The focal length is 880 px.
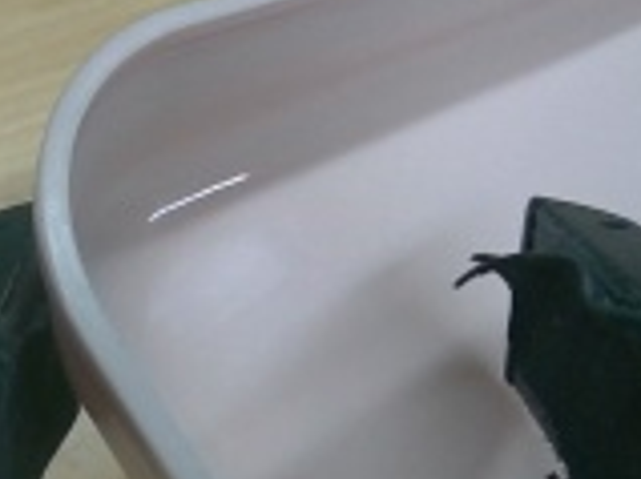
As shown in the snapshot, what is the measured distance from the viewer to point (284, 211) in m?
0.14

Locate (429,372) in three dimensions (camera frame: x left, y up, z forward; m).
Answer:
(-0.016, -0.020, 0.133)

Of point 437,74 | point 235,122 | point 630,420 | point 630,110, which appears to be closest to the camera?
point 630,420

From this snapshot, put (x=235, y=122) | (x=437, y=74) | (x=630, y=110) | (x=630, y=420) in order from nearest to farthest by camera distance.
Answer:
(x=630, y=420) < (x=235, y=122) < (x=437, y=74) < (x=630, y=110)

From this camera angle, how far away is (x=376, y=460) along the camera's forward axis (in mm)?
122

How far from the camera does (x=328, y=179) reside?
0.15 m

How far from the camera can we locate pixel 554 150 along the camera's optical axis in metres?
0.17

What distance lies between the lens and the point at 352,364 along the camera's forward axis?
12.9 centimetres

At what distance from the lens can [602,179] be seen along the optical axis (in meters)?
0.17

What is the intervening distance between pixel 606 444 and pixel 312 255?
57mm

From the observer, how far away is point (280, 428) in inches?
4.72

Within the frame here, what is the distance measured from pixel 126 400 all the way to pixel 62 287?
13mm

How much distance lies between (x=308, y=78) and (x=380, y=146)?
0.03 meters

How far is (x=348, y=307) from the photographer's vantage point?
135mm

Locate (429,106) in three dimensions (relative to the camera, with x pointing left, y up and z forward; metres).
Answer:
(-0.019, 0.023, 0.158)

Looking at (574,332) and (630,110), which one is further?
(630,110)

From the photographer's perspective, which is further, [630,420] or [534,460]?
[534,460]

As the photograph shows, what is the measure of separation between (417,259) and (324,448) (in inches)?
1.50

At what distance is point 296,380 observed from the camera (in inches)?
4.91

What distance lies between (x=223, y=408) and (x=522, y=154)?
79 millimetres

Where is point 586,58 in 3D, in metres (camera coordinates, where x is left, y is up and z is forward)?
(-0.052, 0.035, 0.181)

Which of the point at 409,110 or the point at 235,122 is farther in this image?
the point at 409,110

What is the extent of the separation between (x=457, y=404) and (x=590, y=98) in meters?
0.08
